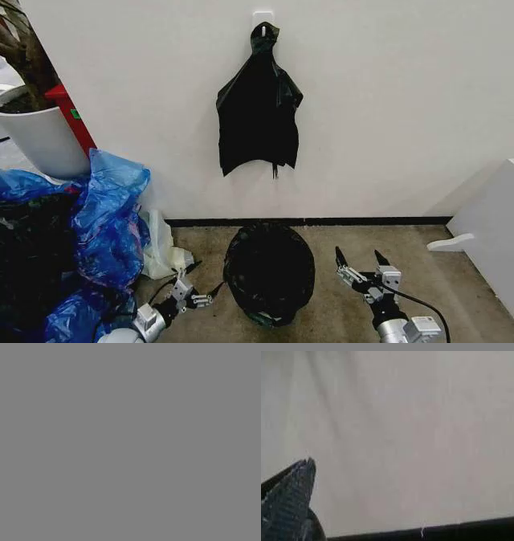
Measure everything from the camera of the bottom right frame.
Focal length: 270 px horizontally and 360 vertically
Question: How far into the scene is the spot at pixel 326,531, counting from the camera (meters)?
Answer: roughly 0.610 meters

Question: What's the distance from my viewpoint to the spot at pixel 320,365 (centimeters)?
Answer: roughly 47.9 centimeters

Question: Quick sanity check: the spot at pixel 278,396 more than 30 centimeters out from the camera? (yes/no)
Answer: yes

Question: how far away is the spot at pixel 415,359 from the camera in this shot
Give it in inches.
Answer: roughly 18.1 inches

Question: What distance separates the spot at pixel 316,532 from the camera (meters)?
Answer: roughly 0.269 meters

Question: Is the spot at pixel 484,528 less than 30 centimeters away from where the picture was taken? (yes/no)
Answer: no

